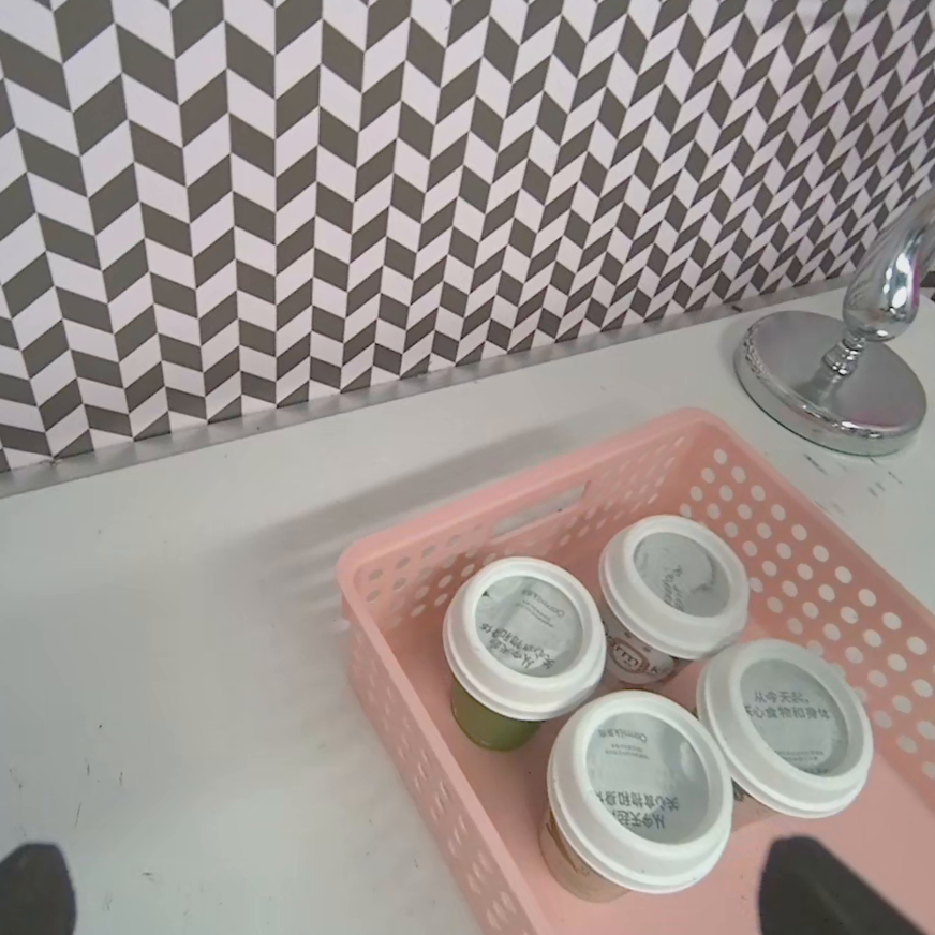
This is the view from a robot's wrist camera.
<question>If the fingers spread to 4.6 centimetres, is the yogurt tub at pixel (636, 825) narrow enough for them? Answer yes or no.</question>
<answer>No</answer>
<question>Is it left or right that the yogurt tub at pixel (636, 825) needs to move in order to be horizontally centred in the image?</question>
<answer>Left</answer>
